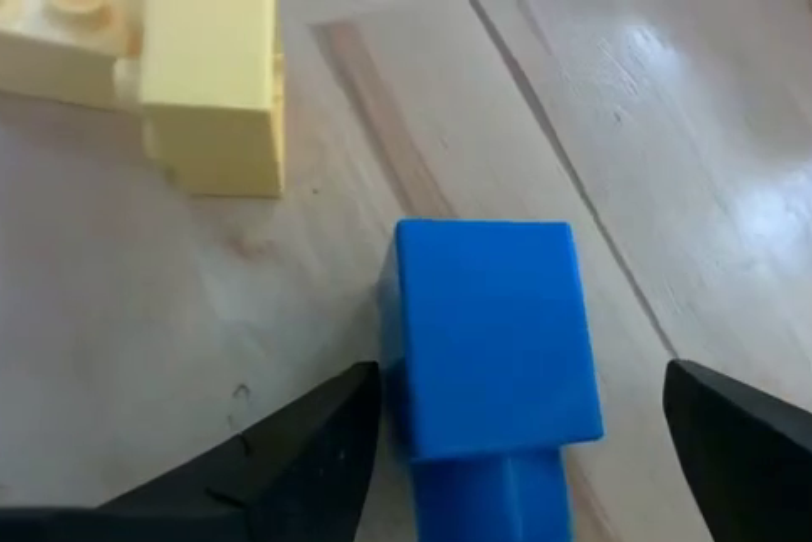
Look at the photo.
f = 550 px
Q1. Suppose you stand behind the camera facing the same way. Which shoulder, right or left, is the yellow blocks near (200, 68) closer to?
A1. Left.

Q2. If the yellow blocks near (200, 68) and the blue block near (490, 396) were swept leftward together in the camera's view, which of the blue block near (490, 396) or the yellow blocks near (200, 68) would be at the back, liable to be bumped from behind?
A2. The blue block.

